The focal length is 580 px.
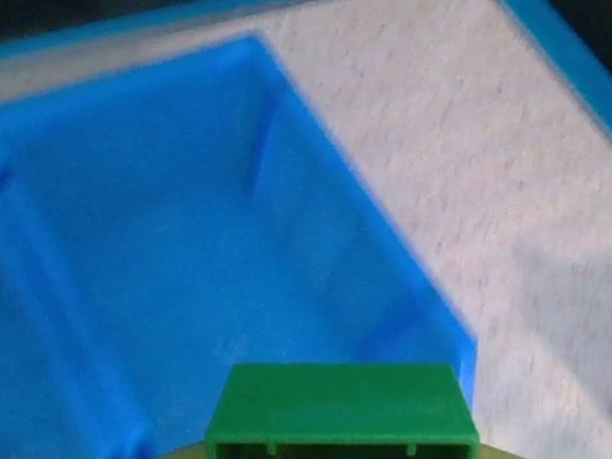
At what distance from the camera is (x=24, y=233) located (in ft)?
0.804

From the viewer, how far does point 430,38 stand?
1.702 ft

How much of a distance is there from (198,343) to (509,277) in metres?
0.224

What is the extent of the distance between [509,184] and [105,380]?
0.345m

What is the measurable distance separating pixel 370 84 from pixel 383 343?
245 millimetres

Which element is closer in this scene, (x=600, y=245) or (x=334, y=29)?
(x=600, y=245)

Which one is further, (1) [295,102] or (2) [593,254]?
(2) [593,254]

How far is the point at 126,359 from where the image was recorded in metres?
0.331

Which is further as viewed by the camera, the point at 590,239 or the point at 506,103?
the point at 506,103

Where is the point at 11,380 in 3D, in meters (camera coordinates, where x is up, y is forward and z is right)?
(-0.082, 0.316, -0.159)

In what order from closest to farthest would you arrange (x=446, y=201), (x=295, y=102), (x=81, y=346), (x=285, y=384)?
(x=285, y=384) < (x=81, y=346) < (x=295, y=102) < (x=446, y=201)

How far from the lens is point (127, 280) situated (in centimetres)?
35.4

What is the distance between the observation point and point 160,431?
12.45 inches

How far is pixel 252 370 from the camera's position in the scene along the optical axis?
0.079m

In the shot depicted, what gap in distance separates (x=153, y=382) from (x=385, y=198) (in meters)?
0.205

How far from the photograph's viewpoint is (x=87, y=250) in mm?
359

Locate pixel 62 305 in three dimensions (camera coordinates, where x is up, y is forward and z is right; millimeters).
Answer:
(-30, 234, -96)

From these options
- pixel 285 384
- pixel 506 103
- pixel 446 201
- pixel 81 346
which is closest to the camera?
pixel 285 384

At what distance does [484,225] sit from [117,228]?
10.16 inches

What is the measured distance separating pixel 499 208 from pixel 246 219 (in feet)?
0.641

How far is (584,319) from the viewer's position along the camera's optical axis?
0.408 metres

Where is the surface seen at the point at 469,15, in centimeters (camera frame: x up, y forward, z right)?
(19.9, 54.4, 15.2)

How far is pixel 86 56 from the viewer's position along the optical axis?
0.449m
